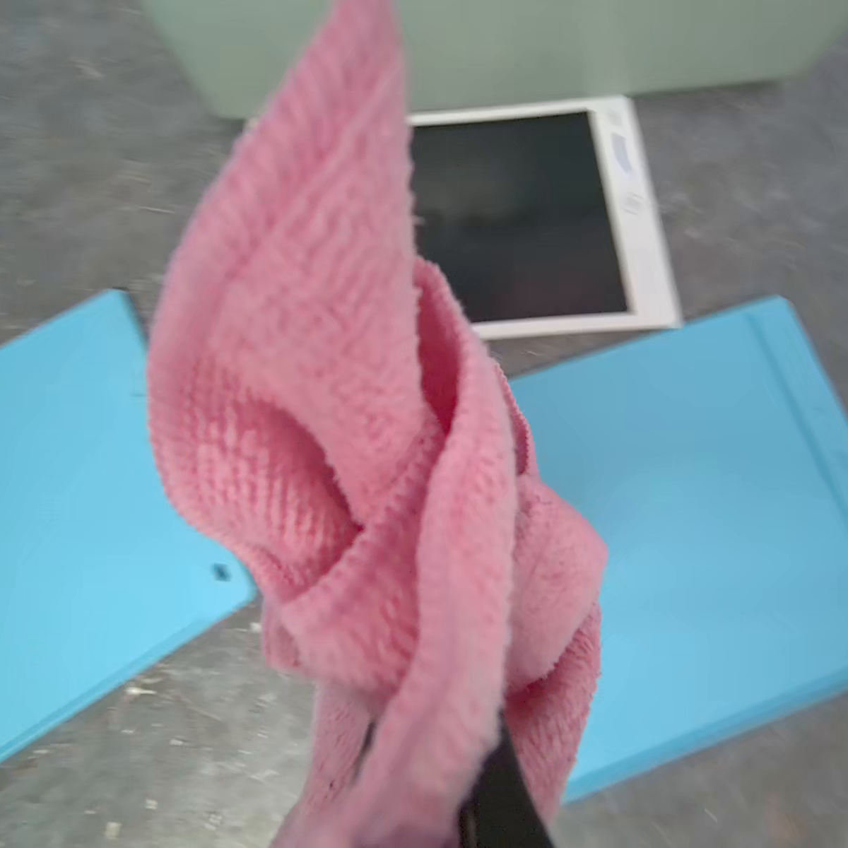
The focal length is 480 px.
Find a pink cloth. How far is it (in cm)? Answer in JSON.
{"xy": [340, 431], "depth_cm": 6.5}
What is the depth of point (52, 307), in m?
0.289
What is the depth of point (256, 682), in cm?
23.8
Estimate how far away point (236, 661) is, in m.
0.240
